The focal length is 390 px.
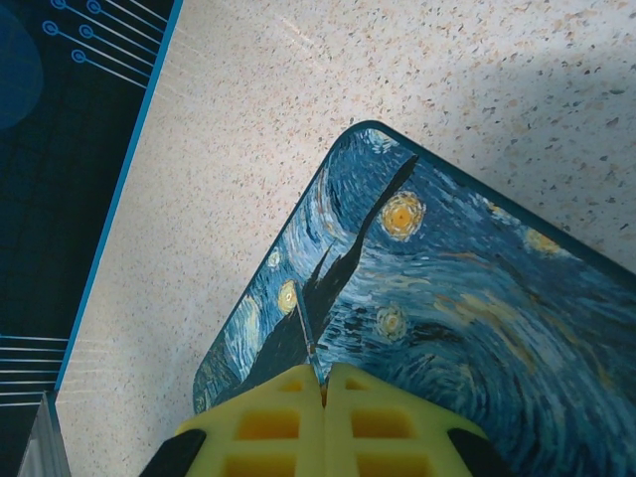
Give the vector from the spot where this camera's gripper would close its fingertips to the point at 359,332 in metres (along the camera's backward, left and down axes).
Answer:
(-0.011, -0.009, -0.011)

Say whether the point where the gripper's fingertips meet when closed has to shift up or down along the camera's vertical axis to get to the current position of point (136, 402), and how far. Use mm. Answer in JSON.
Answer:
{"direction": "down", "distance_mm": 119}

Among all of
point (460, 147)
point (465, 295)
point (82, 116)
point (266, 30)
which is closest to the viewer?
point (465, 295)

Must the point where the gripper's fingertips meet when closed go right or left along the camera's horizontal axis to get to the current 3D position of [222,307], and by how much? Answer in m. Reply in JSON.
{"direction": "left", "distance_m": 0.075}

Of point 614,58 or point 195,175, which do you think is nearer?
point 614,58

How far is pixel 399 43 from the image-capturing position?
22.1 centimetres

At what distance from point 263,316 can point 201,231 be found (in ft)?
0.770

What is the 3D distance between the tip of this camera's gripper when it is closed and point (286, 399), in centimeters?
2.1

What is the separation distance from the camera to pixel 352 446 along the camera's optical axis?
6.0 centimetres

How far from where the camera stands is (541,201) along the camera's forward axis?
14.8cm

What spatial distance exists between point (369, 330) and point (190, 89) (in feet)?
1.422

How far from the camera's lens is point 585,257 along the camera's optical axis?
0.071 metres

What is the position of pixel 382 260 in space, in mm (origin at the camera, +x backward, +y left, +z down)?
(-102, -16, 5)

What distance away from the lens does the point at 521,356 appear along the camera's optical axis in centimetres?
7.4

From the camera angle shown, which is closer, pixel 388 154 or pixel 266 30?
pixel 388 154

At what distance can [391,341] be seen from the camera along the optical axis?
0.096 meters

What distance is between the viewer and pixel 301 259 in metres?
0.124

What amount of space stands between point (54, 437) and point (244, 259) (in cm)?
47.1

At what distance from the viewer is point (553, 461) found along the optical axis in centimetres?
6.7

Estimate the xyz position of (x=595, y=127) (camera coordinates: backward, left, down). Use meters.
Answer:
(-0.140, -0.101, -0.042)

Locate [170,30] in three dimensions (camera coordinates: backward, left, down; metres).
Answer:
(-0.603, 0.233, -0.332)

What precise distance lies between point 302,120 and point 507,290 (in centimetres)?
22.2

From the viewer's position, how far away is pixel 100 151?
603 millimetres

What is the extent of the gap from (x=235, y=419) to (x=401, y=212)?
0.204 feet

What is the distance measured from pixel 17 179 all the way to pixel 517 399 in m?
0.674

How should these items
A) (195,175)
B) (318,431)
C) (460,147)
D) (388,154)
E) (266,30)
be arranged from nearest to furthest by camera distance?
(318,431), (388,154), (460,147), (266,30), (195,175)

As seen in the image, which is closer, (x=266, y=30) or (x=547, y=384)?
(x=547, y=384)
